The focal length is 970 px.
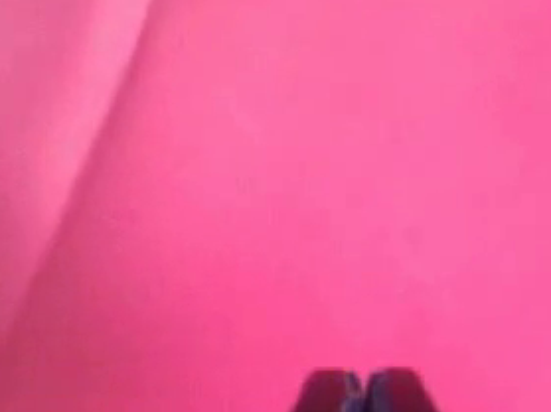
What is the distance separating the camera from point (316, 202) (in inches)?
7.33

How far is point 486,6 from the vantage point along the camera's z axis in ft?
0.587

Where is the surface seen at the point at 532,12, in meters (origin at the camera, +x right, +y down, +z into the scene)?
(0.047, -0.036, 0.175)

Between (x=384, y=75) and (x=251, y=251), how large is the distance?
0.140 ft

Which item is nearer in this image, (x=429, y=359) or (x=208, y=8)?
(x=429, y=359)

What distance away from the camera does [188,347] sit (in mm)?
192

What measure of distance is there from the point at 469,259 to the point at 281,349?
0.040 meters

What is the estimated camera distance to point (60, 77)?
0.213 m

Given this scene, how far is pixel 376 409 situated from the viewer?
0.103 meters

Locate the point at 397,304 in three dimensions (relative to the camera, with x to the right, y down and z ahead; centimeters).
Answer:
(2.2, 1.8, 17.7)

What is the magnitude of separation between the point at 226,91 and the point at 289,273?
0.040m

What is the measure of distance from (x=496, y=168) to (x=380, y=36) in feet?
0.115

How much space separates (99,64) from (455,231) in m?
0.085

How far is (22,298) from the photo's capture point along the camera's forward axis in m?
0.208

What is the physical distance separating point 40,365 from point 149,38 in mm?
71

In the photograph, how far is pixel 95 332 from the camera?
0.200 metres

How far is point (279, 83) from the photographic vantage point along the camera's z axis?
193 mm

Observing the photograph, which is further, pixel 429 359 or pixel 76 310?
pixel 76 310

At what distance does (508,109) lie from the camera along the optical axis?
0.174 m

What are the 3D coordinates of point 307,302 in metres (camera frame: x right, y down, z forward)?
(0.006, 0.018, 0.184)

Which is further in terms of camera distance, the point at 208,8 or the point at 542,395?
the point at 208,8
